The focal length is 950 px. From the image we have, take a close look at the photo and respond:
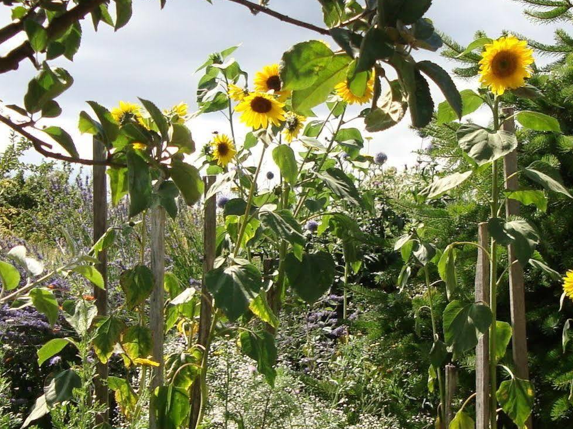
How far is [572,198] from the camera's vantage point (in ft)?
9.42

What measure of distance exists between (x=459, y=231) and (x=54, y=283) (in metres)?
1.90

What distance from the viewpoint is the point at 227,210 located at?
2107 mm

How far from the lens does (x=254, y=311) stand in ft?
7.42

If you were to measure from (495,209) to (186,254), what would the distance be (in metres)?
2.55

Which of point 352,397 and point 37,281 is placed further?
point 352,397

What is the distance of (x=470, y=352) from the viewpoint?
2.24 metres

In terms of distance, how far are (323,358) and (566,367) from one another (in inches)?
47.8

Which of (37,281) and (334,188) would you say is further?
(334,188)

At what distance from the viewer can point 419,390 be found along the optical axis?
339 cm

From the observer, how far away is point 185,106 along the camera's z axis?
230 centimetres

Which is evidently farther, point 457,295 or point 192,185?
point 457,295

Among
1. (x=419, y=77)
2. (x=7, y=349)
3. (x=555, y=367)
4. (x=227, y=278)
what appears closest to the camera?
(x=419, y=77)

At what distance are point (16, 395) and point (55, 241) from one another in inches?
64.4

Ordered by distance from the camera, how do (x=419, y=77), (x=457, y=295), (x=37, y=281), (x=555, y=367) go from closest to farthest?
(x=419, y=77) → (x=37, y=281) → (x=457, y=295) → (x=555, y=367)

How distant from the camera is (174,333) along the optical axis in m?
3.44

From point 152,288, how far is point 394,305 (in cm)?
139

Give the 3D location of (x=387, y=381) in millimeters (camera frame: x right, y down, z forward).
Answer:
(361, 595, 3402)

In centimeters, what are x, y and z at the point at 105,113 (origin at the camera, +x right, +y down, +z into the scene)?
(-17, -10, 90)

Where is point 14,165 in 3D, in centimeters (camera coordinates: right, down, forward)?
(-270, -49, 951)

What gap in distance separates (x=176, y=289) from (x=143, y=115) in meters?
0.58

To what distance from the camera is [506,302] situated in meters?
3.33

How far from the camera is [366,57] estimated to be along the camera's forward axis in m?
0.63
